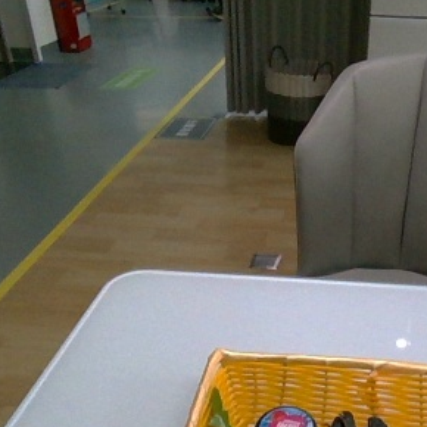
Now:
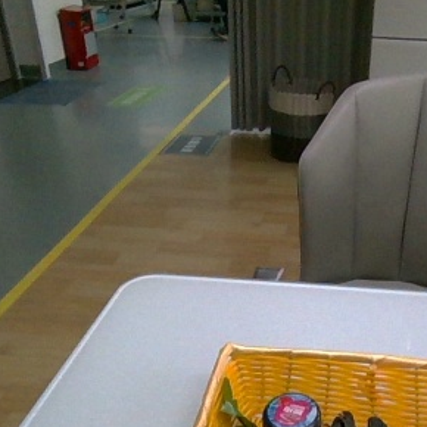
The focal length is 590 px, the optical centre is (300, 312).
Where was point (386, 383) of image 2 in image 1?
[388, 390]
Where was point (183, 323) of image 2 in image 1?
[172, 322]
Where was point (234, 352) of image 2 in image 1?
[224, 359]
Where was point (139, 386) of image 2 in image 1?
[124, 392]
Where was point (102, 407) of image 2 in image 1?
[85, 416]
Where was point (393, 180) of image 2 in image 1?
[393, 165]
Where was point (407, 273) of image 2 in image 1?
[408, 261]
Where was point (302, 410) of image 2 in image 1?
[297, 426]
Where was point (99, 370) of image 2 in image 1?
[83, 375]
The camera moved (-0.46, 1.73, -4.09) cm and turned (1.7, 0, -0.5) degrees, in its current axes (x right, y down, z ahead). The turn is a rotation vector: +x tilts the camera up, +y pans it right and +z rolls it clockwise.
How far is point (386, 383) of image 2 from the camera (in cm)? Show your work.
Match in image 1: (388, 390)
Lens distortion: small
Without the rotation = (388, 390) rotated by (-1.7, 0, 0.5) degrees = (388, 409)
Parallax in y = 409 - 383 = 26 px
Pixels from centre = 409 - 312 = 97 px
Depth = (focal length · move down - pixels from centre · move ahead) / parallax = (590 · 1.73 - 97 · (-4.09)) / 26 = (1020.7 - (-396.73)) / 26 = 1417.43 / 26 = 54.5 cm
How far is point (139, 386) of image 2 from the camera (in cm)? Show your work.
Match in image 1: (124, 392)
Lens distortion: small
Without the rotation = (124, 392) rotated by (-1.7, 0, 0.5) degrees = (122, 408)
Parallax in y = 408 - 386 = 22 px
Pixels from centre = 408 - 312 = 96 px
Depth = (focal length · move down - pixels from centre · move ahead) / parallax = (590 · 1.73 - 96 · (-4.09)) / 22 = (1020.7 - (-392.64)) / 22 = 1413.34 / 22 = 64.2 cm
